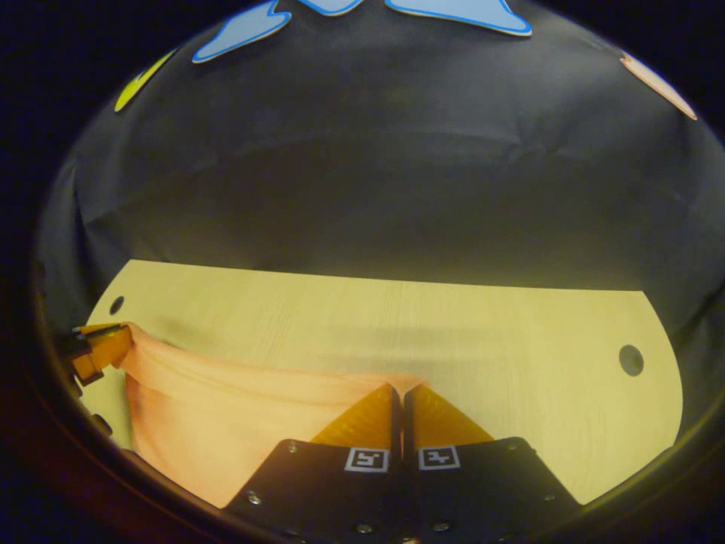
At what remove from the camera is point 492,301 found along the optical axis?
0.834ft

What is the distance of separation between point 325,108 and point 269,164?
0.282ft

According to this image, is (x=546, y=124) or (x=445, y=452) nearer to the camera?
(x=445, y=452)

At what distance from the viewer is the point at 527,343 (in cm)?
19.9

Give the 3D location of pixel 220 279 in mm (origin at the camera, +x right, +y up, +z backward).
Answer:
(-212, -11, -316)

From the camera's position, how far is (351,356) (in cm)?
21.5

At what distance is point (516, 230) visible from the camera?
22.0 centimetres

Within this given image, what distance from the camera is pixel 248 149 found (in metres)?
0.205

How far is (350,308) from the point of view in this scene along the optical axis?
26.3 cm

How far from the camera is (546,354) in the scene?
0.601 ft

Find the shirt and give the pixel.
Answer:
(217,423)

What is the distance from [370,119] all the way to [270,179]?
4.85 inches

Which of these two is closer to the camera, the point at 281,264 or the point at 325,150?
the point at 325,150

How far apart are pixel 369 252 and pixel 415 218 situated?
71 mm

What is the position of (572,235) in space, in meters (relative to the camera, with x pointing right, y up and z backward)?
(0.242, 0.053, -0.201)

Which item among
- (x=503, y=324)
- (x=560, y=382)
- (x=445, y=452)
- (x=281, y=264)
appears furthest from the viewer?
(x=281, y=264)

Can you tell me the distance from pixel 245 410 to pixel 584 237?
0.423 metres

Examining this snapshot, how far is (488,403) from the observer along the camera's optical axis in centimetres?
15.9
